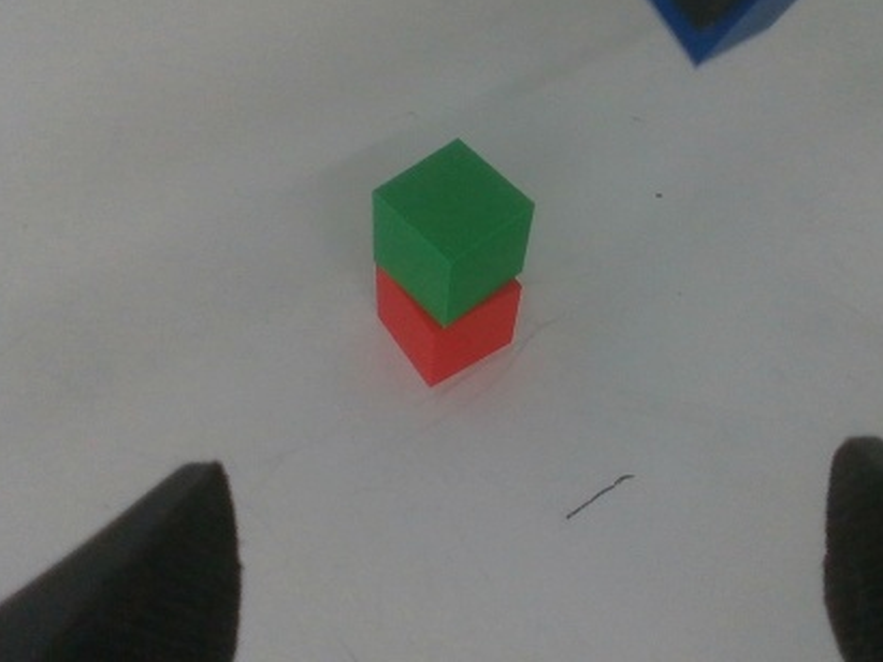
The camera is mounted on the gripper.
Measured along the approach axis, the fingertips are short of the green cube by 29.3 centimeters.
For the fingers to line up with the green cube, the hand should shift 2.7 centimeters to the left.
